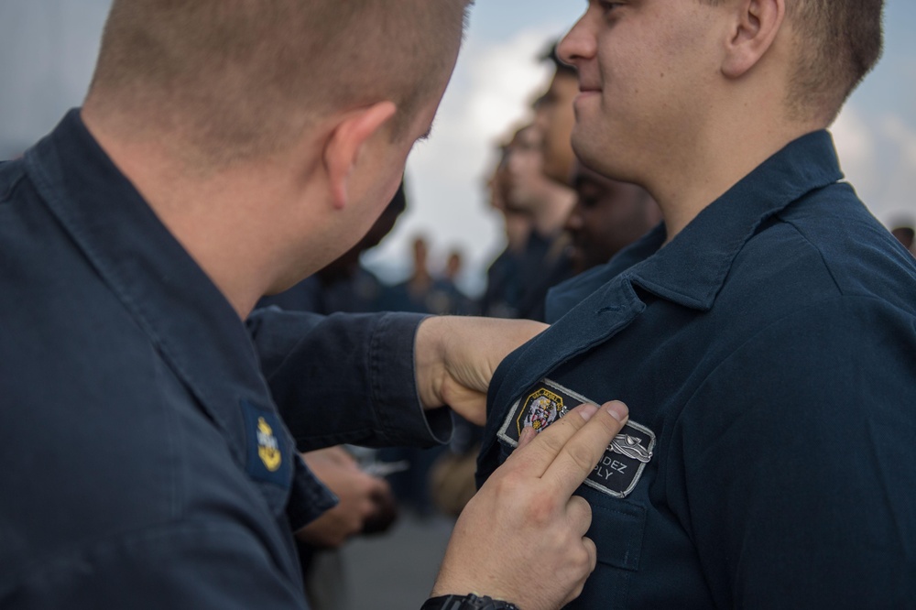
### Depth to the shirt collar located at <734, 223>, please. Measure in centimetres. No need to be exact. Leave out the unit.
98

